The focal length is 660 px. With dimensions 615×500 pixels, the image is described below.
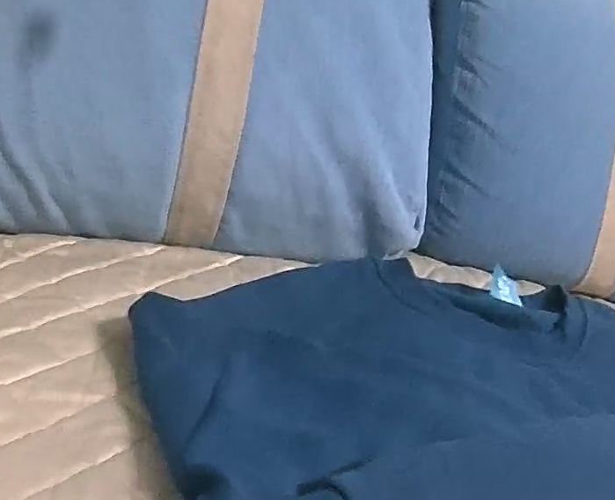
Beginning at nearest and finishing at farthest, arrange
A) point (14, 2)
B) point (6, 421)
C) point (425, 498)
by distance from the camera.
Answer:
point (425, 498) → point (6, 421) → point (14, 2)

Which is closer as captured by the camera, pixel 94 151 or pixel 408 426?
pixel 408 426

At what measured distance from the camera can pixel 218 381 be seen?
1.105 ft

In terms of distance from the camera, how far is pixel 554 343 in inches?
18.68

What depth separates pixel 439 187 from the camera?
555 millimetres

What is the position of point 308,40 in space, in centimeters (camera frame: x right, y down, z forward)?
(0.5, -16.4, 49.2)

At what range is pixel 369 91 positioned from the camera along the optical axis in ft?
1.679

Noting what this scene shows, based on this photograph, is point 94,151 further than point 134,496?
Yes

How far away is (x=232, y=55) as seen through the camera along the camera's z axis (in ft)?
1.555

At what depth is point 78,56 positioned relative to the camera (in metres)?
0.440

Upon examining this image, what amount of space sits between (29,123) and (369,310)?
10.83 inches

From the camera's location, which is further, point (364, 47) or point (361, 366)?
point (364, 47)

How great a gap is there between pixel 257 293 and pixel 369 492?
0.653ft

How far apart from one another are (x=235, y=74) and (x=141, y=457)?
293 mm

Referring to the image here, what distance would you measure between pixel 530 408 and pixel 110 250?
0.330 m

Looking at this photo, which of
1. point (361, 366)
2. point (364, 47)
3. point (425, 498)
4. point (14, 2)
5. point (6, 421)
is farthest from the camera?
point (364, 47)

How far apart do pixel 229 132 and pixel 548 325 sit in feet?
0.935

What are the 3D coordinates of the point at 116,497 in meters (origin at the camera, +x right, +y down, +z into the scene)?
(-0.088, 0.114, 0.278)

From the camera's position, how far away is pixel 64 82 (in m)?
0.440

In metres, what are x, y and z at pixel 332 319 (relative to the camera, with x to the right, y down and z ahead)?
(0.016, 0.045, 0.422)

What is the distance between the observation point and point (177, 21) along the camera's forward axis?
45.9 cm

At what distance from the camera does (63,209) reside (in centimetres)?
47.8

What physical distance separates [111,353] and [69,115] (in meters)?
0.182
